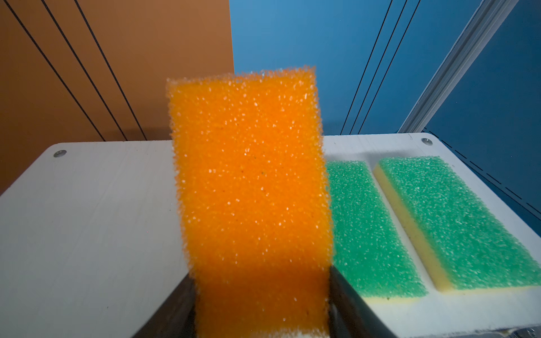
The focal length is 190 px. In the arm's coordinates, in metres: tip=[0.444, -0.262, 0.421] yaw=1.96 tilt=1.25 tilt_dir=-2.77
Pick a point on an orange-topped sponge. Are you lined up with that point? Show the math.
Orange-topped sponge: at (248, 175)
Going straight down, the gripper lands at: (262, 275)
Gap right in the image ≈ -0.008 m
Gap up in the image ≈ 0.025 m
Image right, in the arm's axes = (cos(yaw), sin(yaw)) = (cos(1.96), sin(1.96)) = (-0.379, 0.925)
Image up, in the arm's axes = (-sin(yaw), cos(yaw)) = (-0.925, -0.379)
Move = gap right · image right + gap up · image up = -0.008 · (-0.379, 0.925) + 0.025 · (-0.925, -0.379) = (-0.020, -0.017) m
Target = tip + move = (0.444, -0.262) + (-0.020, -0.017) = (0.424, -0.279) m
Length of the move = √((-0.020)² + (-0.017)²) = 0.026 m
Lined up (within 0.02 m)? 0.026 ≥ 0.02, so no
